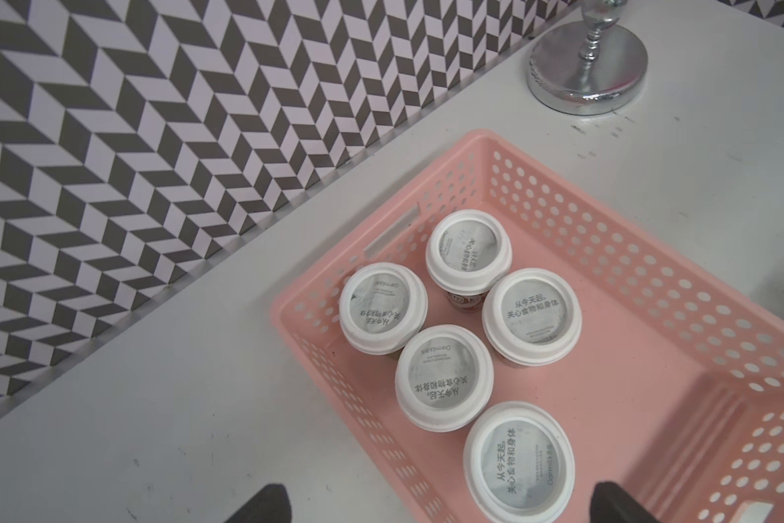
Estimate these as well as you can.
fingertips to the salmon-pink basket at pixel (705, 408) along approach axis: 15 cm.
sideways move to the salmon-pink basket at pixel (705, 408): Right by 24 cm.
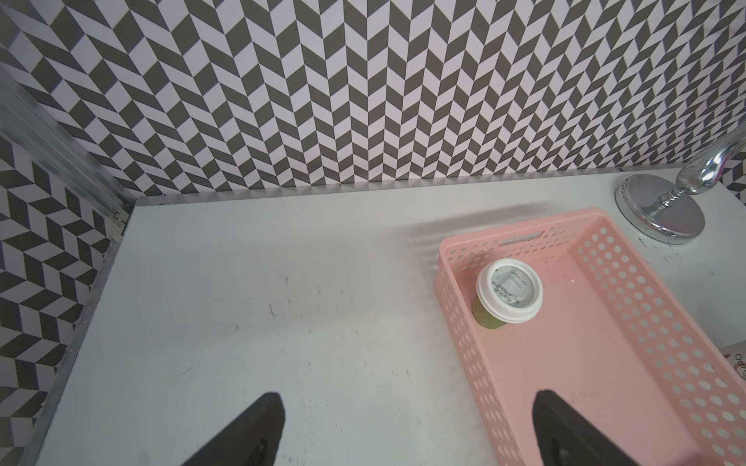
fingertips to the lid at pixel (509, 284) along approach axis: 19 cm.
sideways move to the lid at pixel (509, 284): Right by 13 cm.
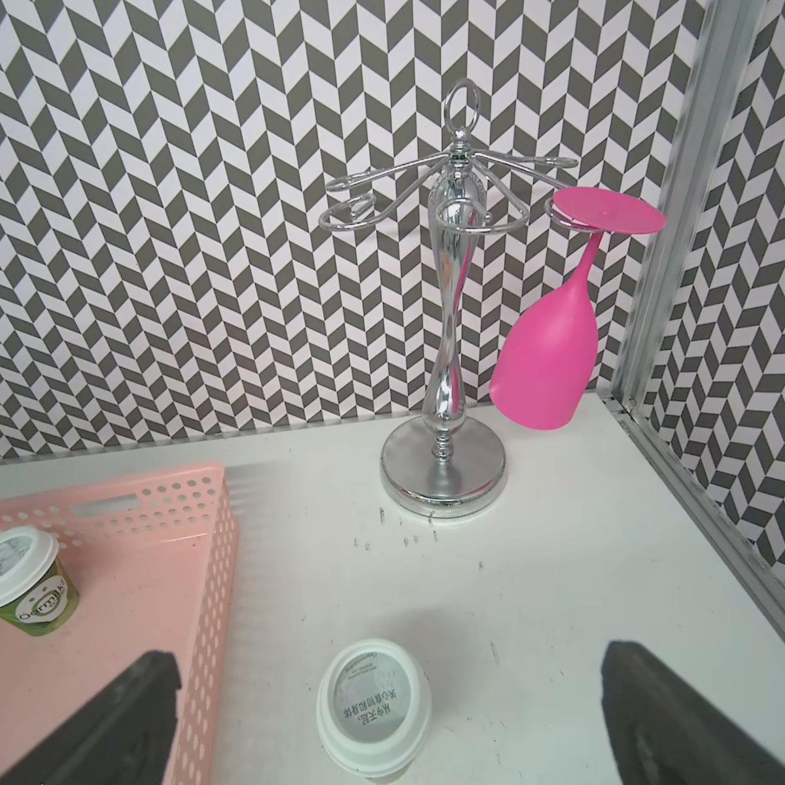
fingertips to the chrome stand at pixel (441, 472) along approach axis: 35 cm.
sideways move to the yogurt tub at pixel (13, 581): Left by 29 cm.
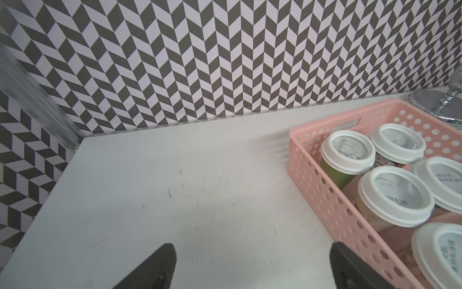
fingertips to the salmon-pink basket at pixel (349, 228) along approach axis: 7 cm.
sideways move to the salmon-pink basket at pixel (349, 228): Right by 12 cm.
